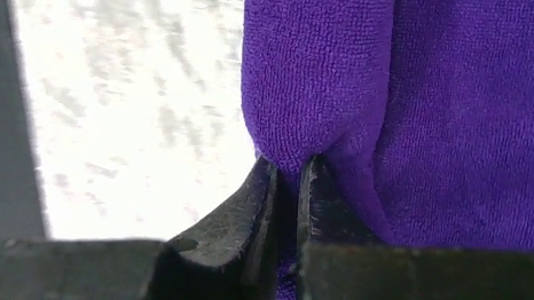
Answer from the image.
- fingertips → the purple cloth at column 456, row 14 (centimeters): 6.9
